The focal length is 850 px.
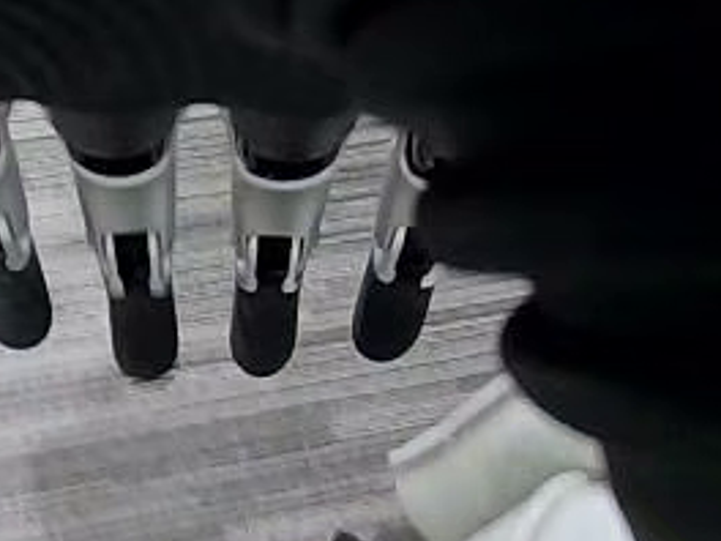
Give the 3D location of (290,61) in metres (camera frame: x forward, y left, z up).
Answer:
(0.083, 0.007, 0.018)

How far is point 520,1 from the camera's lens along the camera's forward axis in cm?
5.7

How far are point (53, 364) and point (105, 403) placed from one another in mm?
46

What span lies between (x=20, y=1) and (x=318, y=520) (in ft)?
1.827

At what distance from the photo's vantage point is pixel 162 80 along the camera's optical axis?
0.084 meters

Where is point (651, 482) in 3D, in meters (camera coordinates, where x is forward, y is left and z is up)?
(0.065, -0.021, -0.015)

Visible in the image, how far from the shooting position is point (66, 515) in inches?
21.17

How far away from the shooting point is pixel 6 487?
53.3 cm

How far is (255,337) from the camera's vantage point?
0.630 ft

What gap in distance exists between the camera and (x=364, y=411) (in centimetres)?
64.4

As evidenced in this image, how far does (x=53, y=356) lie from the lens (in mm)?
585

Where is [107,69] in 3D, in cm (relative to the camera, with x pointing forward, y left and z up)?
(8.2, 2.3, 1.8)

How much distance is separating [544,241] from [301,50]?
0.075ft

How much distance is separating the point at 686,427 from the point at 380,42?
3.2cm

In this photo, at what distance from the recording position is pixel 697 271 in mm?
59

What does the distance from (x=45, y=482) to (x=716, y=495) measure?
0.550m

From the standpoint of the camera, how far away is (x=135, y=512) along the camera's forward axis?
1.817ft
